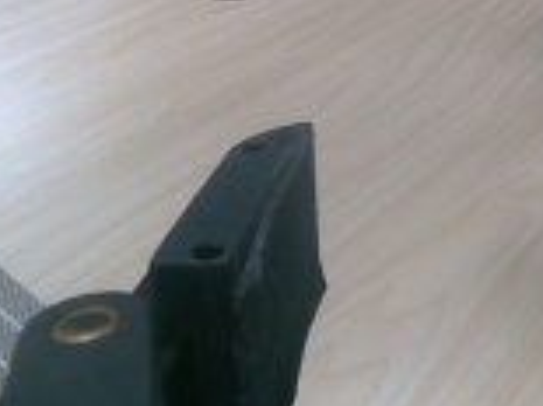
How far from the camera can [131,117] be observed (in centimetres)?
41.9

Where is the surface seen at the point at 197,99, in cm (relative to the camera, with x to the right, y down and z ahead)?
(-3.9, -5.8, 43.3)

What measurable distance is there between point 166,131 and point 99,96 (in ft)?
0.16

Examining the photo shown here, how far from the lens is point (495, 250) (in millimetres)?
346

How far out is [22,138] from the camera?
0.40 metres

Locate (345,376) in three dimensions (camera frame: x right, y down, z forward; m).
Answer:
(0.029, 0.066, 0.298)

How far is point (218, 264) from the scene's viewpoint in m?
0.07

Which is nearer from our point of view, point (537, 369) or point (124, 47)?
point (537, 369)

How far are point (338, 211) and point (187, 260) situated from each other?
0.29m

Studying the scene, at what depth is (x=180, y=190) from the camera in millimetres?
377

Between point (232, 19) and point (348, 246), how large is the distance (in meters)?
0.21

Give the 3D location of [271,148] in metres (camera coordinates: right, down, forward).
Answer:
(0.000, -0.007, 0.099)

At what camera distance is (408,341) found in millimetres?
309

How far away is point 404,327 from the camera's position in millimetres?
314

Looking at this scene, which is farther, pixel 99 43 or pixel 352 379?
pixel 99 43

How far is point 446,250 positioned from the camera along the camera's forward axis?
1.136 feet

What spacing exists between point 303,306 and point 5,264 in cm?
26.9

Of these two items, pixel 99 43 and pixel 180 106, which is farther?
pixel 99 43

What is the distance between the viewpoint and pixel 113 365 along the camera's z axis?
67 mm

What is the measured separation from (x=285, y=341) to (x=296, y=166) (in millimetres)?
21

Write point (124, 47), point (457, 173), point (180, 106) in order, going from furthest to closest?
1. point (124, 47)
2. point (180, 106)
3. point (457, 173)

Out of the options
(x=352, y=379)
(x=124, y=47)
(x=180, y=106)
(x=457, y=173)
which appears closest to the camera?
(x=352, y=379)

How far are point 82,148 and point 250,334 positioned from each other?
1.101 ft
